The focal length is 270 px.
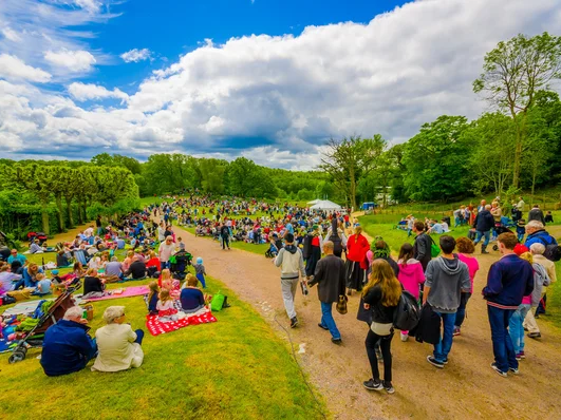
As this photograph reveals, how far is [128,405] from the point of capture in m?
3.32

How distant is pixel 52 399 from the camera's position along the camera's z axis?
339 cm

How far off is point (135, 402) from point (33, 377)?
209cm

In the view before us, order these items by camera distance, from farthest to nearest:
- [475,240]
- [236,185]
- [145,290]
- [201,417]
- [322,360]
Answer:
1. [236,185]
2. [475,240]
3. [145,290]
4. [322,360]
5. [201,417]

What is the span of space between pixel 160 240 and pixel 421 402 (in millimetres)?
16096

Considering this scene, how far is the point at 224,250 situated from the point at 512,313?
46.3 ft

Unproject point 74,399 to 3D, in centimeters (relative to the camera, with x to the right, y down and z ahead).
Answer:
(-274, 252, 338)

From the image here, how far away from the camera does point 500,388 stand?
13.2 feet

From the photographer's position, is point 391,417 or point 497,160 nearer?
point 391,417

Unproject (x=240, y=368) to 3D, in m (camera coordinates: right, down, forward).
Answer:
(-0.65, 2.53, 4.21)

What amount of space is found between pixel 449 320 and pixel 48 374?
20.6 feet

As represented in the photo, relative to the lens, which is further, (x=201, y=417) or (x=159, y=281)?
(x=159, y=281)

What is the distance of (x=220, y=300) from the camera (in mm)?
7155

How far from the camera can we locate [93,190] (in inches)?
1063

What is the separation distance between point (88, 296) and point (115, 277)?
195 cm

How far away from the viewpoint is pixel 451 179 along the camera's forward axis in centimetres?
3610

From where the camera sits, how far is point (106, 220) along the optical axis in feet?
95.7

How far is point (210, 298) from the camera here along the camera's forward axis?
7810 mm

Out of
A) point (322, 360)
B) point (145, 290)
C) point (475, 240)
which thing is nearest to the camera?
point (322, 360)

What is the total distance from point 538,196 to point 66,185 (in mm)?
44561

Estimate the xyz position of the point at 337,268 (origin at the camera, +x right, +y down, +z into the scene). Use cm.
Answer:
(103, 108, 497)

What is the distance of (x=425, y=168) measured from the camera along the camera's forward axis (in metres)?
37.8

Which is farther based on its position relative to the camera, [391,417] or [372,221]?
[372,221]
